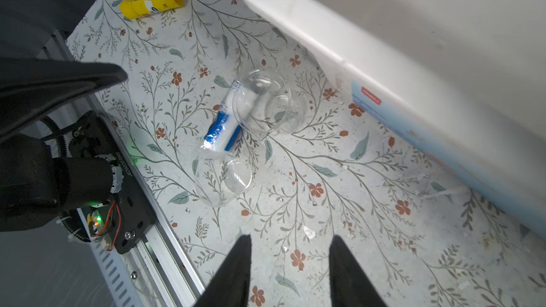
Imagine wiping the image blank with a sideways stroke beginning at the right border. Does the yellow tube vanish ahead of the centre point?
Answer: No
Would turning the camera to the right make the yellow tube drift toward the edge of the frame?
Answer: Yes
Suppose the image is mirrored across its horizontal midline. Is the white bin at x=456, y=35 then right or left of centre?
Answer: Right
